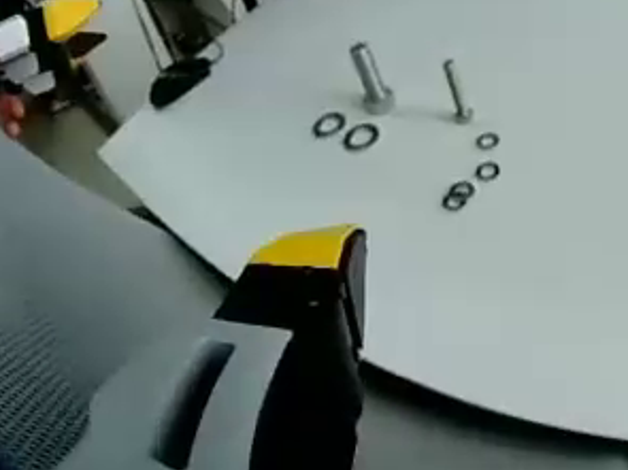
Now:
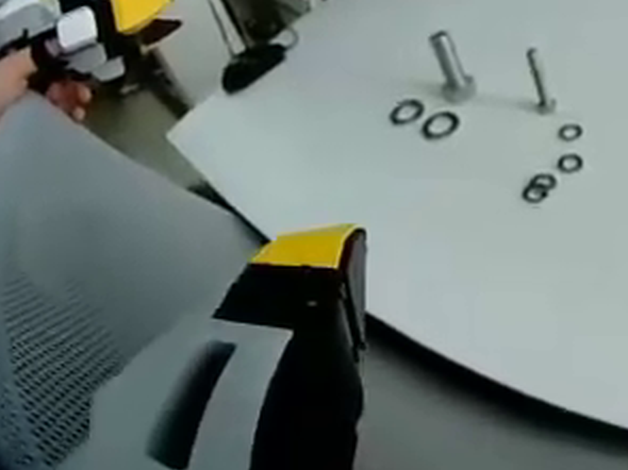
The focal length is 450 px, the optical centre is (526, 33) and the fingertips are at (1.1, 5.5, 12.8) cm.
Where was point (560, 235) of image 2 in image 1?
[480, 243]
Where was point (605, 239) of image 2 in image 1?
[525, 245]
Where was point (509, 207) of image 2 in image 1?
[430, 216]
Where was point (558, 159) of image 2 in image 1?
[476, 168]
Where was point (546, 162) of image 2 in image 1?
[464, 171]
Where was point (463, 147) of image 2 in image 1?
[383, 158]
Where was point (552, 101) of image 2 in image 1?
[469, 110]
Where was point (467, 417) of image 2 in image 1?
[402, 424]
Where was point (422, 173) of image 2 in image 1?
[345, 184]
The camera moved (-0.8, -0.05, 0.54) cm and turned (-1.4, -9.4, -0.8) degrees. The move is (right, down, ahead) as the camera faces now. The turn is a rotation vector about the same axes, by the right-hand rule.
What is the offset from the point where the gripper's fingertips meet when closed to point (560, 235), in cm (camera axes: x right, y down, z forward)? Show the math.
In image 1: (480, 243)
Lens distortion: too large to triangulate
Depth: about 27.8 cm
Right of the camera: about 2.3 cm
Down from the camera: about 13.4 cm
Offset = (right, down, depth) - fingertips = (2.3, 13.4, 27.8) - (1.1, 5.5, 12.8) = (1.2, 7.9, 15.0) cm
If I closed now, would that point be between the fingertips? no
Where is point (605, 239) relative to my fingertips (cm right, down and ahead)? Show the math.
In image 1: (525, 245)
Lens distortion: too large to triangulate
Depth: about 26.7 cm
Right of the camera: about 5.1 cm
Down from the camera: about 13.3 cm
Offset = (right, down, depth) - fingertips = (5.1, 13.3, 26.7) - (1.1, 5.5, 12.8) = (4.0, 7.8, 13.9) cm
If I closed now, would that point be between the fingertips? no
